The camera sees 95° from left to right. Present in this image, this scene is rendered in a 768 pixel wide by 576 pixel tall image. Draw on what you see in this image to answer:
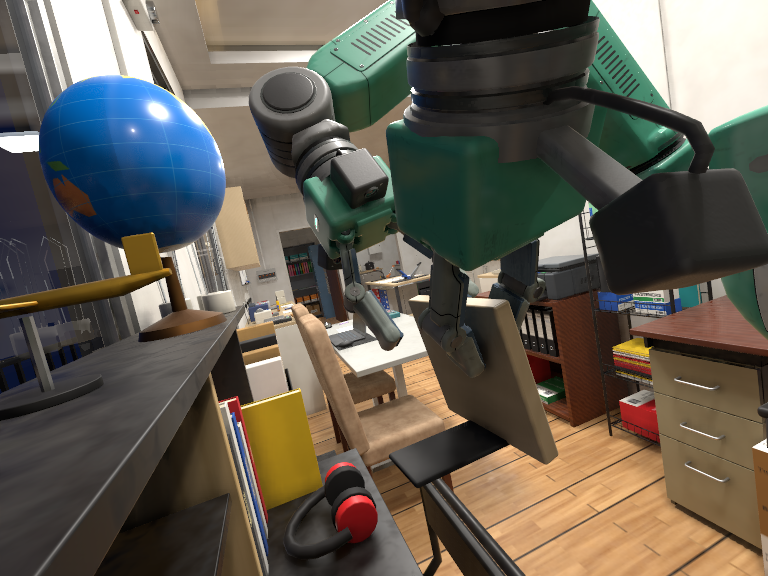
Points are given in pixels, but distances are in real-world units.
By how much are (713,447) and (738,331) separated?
0.443 meters

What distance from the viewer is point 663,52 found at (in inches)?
67.95

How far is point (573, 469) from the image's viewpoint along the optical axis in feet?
5.984

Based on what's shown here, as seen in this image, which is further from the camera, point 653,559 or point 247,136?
point 247,136

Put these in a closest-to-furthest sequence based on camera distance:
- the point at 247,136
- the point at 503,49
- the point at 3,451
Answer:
1. the point at 503,49
2. the point at 3,451
3. the point at 247,136

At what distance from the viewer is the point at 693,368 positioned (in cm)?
129.1

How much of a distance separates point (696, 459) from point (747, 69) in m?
1.618

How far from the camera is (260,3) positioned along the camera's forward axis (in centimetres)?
232.8

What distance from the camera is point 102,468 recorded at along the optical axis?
0.145m

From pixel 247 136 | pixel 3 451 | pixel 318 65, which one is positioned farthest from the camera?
pixel 247 136

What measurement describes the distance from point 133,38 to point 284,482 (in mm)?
1802

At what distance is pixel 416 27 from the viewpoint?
105mm

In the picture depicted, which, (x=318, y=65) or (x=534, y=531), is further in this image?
(x=534, y=531)

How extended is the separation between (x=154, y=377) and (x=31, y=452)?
11.5 cm

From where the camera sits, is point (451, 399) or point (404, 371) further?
point (404, 371)

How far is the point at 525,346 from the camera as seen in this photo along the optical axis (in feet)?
8.169

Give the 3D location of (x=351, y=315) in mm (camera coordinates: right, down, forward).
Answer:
(-652, 552, 7029)

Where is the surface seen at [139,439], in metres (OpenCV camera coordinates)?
(-0.117, 0.073, 0.168)

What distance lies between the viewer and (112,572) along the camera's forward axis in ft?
1.152

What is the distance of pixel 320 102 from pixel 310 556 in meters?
0.694

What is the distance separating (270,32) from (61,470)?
325.5 cm

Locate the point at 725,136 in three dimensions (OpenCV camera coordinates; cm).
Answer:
(32.3, -14.3, 33.2)

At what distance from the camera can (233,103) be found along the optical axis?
2904 mm
